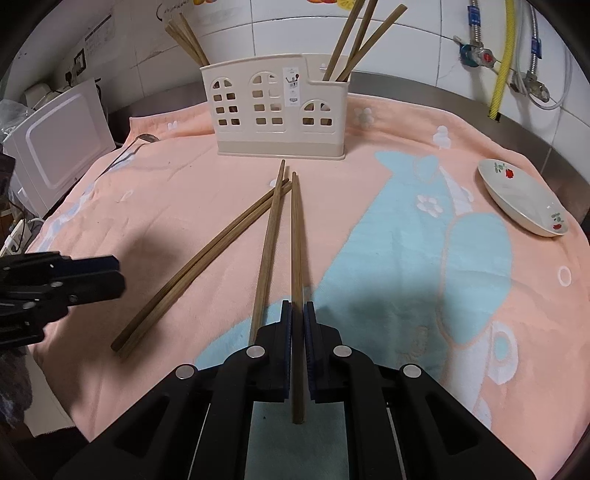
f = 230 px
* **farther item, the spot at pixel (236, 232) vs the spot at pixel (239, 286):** spot at pixel (236, 232)
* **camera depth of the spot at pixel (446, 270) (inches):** 6.2
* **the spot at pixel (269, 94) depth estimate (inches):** 8.9
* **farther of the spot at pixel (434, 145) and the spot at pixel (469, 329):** spot at pixel (434, 145)
